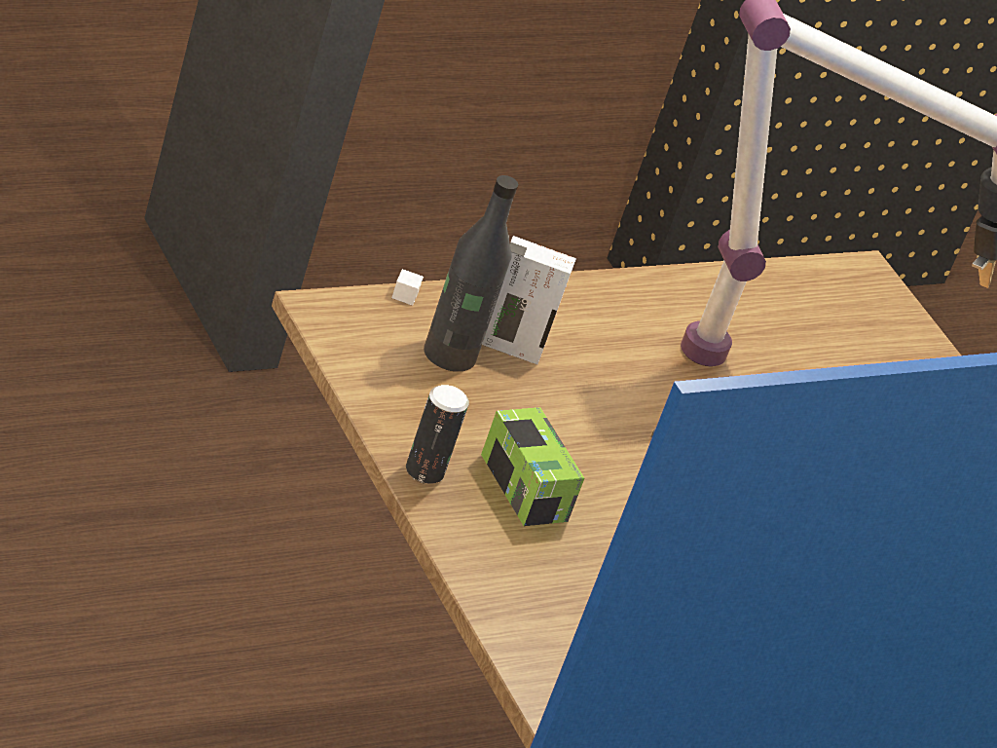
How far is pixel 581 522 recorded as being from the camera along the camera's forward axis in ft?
13.279

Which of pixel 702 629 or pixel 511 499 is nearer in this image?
pixel 702 629

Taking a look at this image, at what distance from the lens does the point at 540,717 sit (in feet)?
12.256

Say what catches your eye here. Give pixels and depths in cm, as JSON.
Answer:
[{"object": "can", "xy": [437, 434], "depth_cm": 396.6}, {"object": "cube", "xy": [407, 287], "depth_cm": 430.4}]

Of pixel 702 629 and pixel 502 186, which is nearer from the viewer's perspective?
pixel 702 629

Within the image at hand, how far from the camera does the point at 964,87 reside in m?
6.046

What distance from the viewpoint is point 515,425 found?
404.0 cm

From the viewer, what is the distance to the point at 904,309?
465.3cm

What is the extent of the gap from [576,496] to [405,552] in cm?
133.3

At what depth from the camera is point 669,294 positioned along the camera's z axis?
4.513 meters

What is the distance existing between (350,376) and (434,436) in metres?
0.236

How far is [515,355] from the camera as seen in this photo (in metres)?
4.290

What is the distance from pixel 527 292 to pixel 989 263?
0.694 meters

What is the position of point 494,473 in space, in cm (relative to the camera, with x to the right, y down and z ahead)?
(-0.6, 13.3, 407.1)

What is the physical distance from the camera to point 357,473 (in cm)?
544.0

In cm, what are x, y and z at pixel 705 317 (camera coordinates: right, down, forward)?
(29.7, -8.2, 437.2)

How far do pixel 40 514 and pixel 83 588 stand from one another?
0.600 feet

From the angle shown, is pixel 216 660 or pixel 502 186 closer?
pixel 502 186
